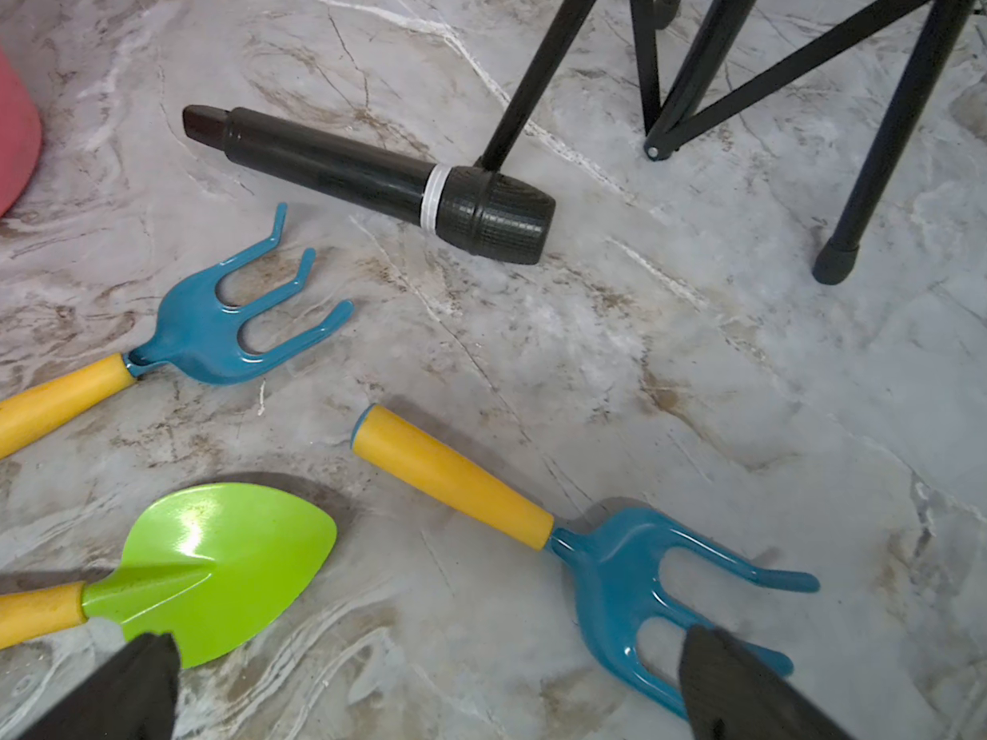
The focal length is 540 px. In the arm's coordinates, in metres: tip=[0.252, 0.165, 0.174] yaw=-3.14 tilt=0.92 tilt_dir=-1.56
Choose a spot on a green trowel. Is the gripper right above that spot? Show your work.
Green trowel: pixel (224, 552)
Spot straight below the gripper: (441, 645)
Error right in the picture ≈ -0.102 m
Error up in the picture ≈ 0.036 m
Picture right, in the arm's axes = (cos(yaw), sin(yaw)) = (cos(-3.14), sin(-3.14)) = (-1.000, -0.002)
Picture up, in the arm's axes = (-sin(yaw), cos(yaw)) = (0.002, -1.000)
Move = error right · picture right + error up · picture up = -0.102 · (-1.000, -0.002) + 0.036 · (0.002, -1.000) = (0.102, -0.036) m
New position = tip + move = (0.252, 0.165) + (0.102, -0.036) = (0.354, 0.129) m
Distance to move = √(0.102² + (-0.036)²) = 0.108 m
Lined up (within 0.02 m)? 0.108 ≥ 0.02, so no
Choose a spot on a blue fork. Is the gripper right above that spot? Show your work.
Blue fork: pixel (193, 343)
Spot straight below the gripper: (441, 645)
Error right in the picture ≈ -0.134 m
Error up in the picture ≈ 0.134 m
Picture right, in the arm's axes = (cos(yaw), sin(yaw)) = (cos(-3.14), sin(-3.14)) = (-1.000, -0.002)
Picture up, in the arm's axes = (-sin(yaw), cos(yaw)) = (0.002, -1.000)
Move = error right · picture right + error up · picture up = -0.134 · (-1.000, -0.002) + 0.134 · (0.002, -1.000) = (0.134, -0.134) m
New position = tip + move = (0.252, 0.165) + (0.134, -0.134) = (0.386, 0.031) m
Distance to move = √(0.134² + (-0.134)²) = 0.190 m
Lined up (within 0.02 m)? 0.190 ≥ 0.02, so no
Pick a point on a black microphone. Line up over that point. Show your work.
Black microphone: pixel (480, 209)
Spot straight below the gripper: (441, 645)
Error right in the picture ≈ 0.020 m
Error up in the picture ≈ 0.194 m
Picture right, in the arm's axes = (cos(yaw), sin(yaw)) = (cos(-3.14), sin(-3.14)) = (-1.000, -0.002)
Picture up, in the arm's axes = (-sin(yaw), cos(yaw)) = (0.002, -1.000)
Move = error right · picture right + error up · picture up = 0.020 · (-1.000, -0.002) + 0.194 · (0.002, -1.000) = (-0.020, -0.194) m
New position = tip + move = (0.252, 0.165) + (-0.020, -0.194) = (0.232, -0.029) m
Distance to move = √((-0.020)² + (-0.194)²) = 0.195 m
Already lined up (within 0.02 m)? 0.195 ≥ 0.02, so no
